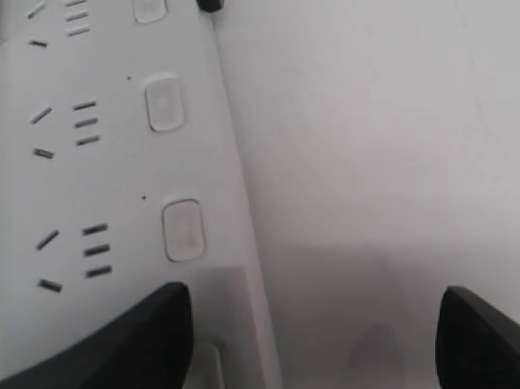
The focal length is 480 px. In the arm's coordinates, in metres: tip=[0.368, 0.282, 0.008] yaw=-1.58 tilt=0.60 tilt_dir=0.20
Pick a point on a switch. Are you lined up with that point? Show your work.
Switch: pixel (204, 381)
Spot straight below the gripper: (322, 341)
Error right in the picture ≈ -0.027 m
Error up in the picture ≈ -0.009 m
Picture right, in the arm's axes = (cos(yaw), sin(yaw)) = (cos(-1.58), sin(-1.58)) = (-0.009, -1.000)
Picture up, in the arm's axes = (-sin(yaw), cos(yaw)) = (1.000, -0.009)
Move = error right × picture right + error up × picture up = -0.027 × (-0.009, -1.000) + (-0.009) × (1.000, -0.009) = (-0.009, 0.027) m
Goal = tip + move = (0.368, 0.282) + (-0.009, 0.027) = (0.359, 0.309) m
Distance to move = √((-0.009)² + 0.027²) = 0.028 m
Lined up (within 0.02 m)? 0.028 ≥ 0.02, so no
